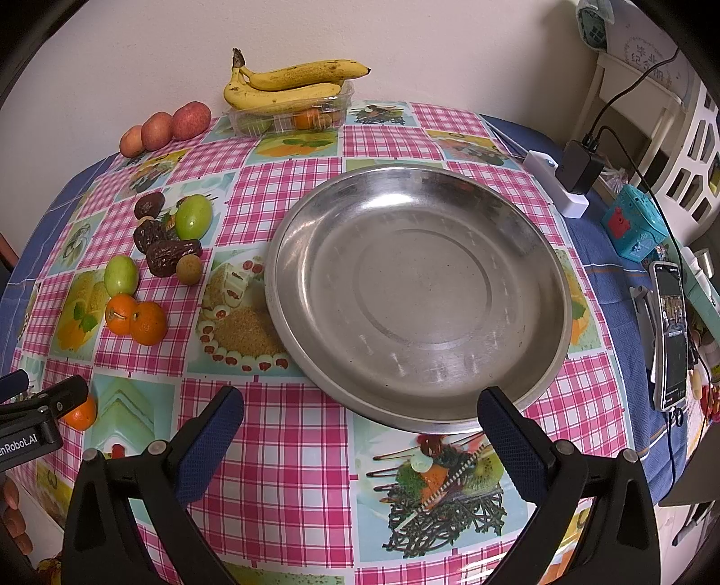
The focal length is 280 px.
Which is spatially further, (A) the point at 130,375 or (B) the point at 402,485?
(A) the point at 130,375

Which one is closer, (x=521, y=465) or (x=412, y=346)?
(x=521, y=465)

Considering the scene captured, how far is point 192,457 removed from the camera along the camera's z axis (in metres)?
0.062

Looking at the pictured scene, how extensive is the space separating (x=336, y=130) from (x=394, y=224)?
213mm

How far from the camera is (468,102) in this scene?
0.400 metres

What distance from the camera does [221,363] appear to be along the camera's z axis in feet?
0.588

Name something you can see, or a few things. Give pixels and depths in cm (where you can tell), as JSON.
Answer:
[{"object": "phone", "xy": [670, 332]}, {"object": "charger", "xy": [572, 176], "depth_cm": 24.0}, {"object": "clear plastic box", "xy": [293, 114]}, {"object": "teal box", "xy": [634, 222]}, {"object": "large empty steel plate", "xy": [419, 293], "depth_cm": 21.0}]

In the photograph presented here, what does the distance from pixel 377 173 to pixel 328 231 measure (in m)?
0.076

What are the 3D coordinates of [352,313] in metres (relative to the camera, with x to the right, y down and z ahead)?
(-0.005, 0.003, 0.199)

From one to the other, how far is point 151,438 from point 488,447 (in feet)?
0.785

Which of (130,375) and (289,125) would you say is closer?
(130,375)

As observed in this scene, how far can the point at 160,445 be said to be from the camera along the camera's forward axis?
0.060 m

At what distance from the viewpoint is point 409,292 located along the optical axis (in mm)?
211

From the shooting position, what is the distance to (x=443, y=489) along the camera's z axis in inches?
5.41

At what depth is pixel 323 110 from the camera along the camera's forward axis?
311mm

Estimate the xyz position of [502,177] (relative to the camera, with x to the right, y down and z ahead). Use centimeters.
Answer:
(17.8, -16.3, 28.1)

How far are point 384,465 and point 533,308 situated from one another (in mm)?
168

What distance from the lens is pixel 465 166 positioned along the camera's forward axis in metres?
0.286
